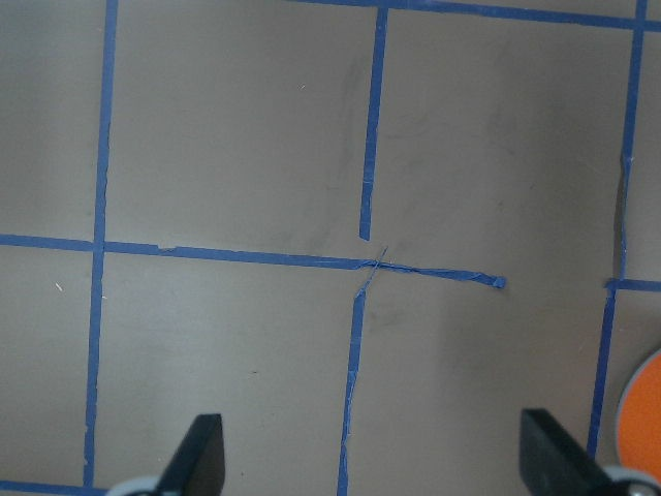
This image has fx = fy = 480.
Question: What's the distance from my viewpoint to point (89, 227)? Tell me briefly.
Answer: I'd say 0.441 meters.

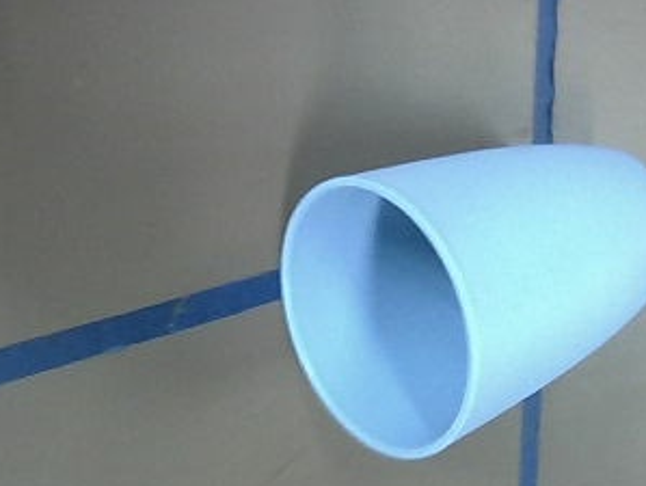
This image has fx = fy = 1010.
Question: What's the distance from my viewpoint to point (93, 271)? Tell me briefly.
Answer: I'd say 0.266 meters.

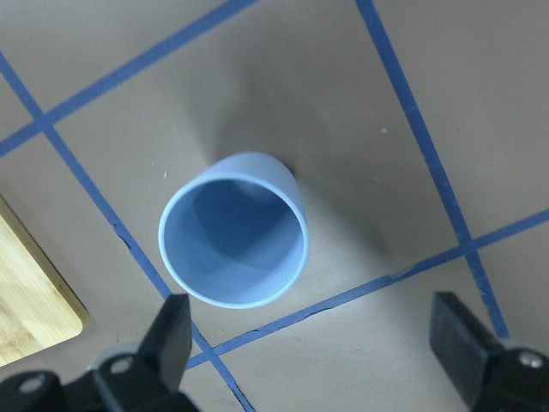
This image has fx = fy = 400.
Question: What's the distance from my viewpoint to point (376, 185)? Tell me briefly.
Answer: I'd say 0.296 meters.

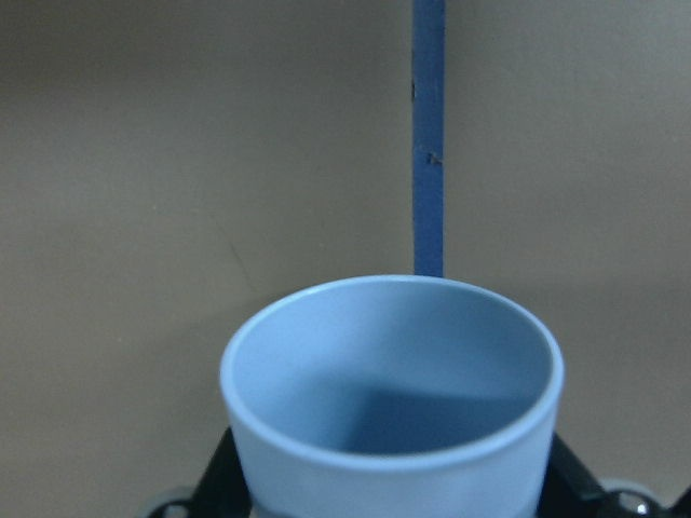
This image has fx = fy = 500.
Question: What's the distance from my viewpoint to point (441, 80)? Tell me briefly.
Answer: I'd say 0.157 meters.

